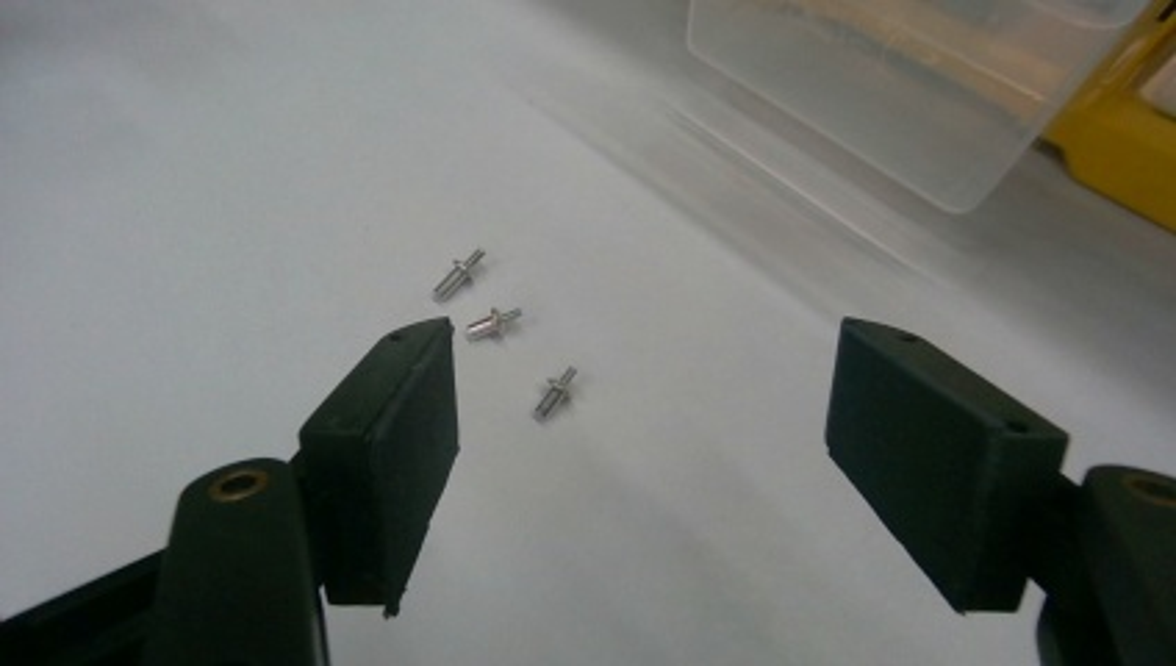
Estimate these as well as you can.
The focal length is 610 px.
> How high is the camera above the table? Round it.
~6 inches
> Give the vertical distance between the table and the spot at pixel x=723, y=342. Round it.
~0 inches
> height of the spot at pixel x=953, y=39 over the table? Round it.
~1 inch
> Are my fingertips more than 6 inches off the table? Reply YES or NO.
NO
